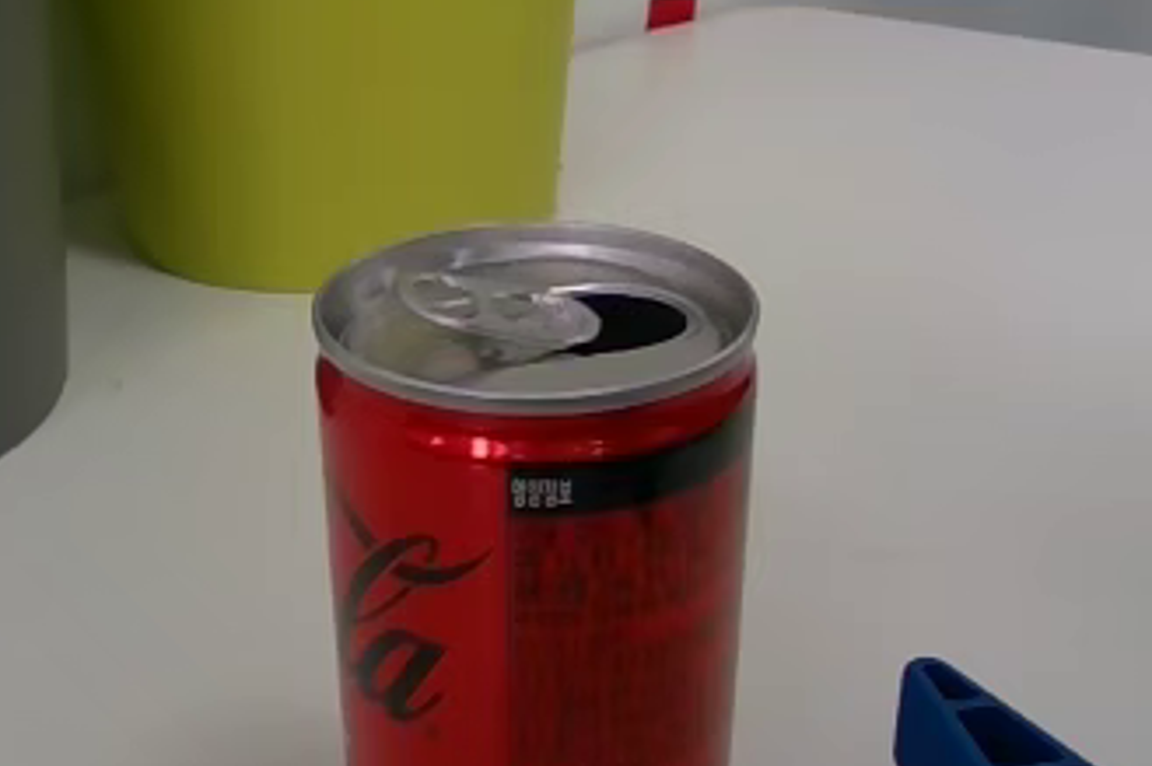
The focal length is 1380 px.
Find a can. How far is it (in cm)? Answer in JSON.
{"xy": [537, 505], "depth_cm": 14.5}
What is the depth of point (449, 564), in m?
0.151
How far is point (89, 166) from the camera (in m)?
0.537
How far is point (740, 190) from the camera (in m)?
0.518
